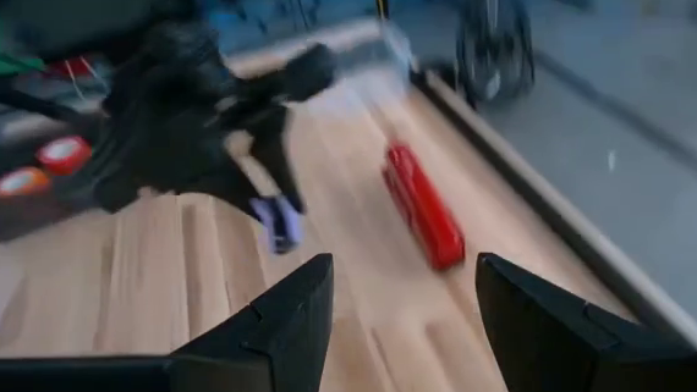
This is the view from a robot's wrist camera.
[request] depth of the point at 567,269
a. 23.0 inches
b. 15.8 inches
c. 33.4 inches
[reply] b. 15.8 inches
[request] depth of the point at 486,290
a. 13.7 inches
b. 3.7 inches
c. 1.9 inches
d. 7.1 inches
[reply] b. 3.7 inches
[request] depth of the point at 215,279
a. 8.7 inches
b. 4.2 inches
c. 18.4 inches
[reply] c. 18.4 inches
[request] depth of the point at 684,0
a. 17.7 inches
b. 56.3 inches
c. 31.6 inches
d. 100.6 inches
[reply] d. 100.6 inches
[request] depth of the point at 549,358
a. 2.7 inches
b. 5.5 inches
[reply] a. 2.7 inches
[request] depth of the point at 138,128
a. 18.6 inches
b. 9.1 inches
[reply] b. 9.1 inches
